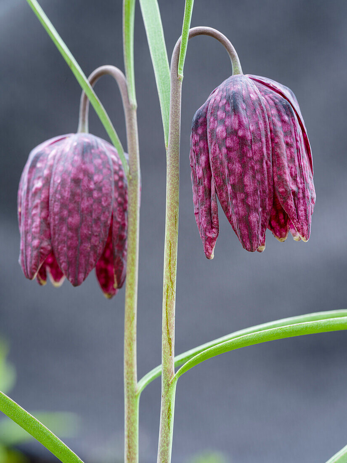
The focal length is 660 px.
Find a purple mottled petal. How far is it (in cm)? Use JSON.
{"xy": [242, 158], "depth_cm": 13.6}
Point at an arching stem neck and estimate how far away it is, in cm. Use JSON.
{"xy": [92, 83], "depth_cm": 18.2}
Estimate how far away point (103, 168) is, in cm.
16.6
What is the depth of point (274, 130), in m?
0.139
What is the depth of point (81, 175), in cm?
16.3
